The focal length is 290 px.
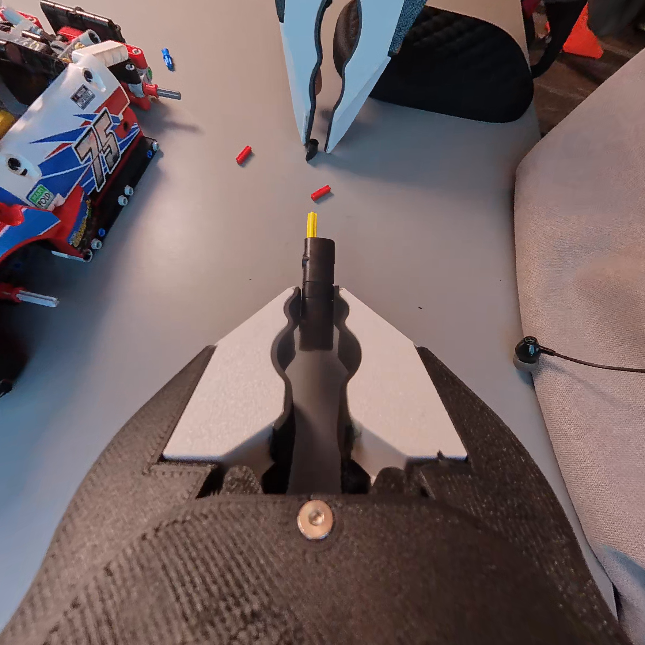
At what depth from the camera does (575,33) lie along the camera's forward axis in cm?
162.6

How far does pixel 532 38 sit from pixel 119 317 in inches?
61.35

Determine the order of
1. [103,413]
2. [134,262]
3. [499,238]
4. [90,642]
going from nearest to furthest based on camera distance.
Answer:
[90,642] → [103,413] → [134,262] → [499,238]

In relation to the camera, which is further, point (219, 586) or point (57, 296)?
point (57, 296)

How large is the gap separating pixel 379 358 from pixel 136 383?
12.2 cm

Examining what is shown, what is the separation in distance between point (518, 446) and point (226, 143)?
0.236 metres

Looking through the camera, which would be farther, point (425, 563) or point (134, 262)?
point (134, 262)

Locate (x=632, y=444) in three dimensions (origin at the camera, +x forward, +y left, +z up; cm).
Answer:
(14.4, -14.8, -5.8)

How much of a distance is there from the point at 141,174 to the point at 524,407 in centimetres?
27.3

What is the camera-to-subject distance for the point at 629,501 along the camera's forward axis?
140 millimetres

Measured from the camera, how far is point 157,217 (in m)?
0.176

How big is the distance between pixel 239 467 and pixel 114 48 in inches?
9.50

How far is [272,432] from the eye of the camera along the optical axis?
69 millimetres

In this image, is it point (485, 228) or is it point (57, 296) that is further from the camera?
point (485, 228)

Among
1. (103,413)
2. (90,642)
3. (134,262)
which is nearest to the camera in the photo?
(90,642)

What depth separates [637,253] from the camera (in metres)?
0.158

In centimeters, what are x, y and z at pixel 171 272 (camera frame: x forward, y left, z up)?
(16.6, 8.6, 2.9)

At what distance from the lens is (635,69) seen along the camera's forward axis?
0.186 m

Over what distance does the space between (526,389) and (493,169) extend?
0.179 m

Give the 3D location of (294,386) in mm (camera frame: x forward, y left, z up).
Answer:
(156, 15, -34)

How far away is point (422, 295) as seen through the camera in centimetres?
18.9

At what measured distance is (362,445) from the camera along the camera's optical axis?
0.070 metres

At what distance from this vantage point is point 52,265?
15.5 centimetres
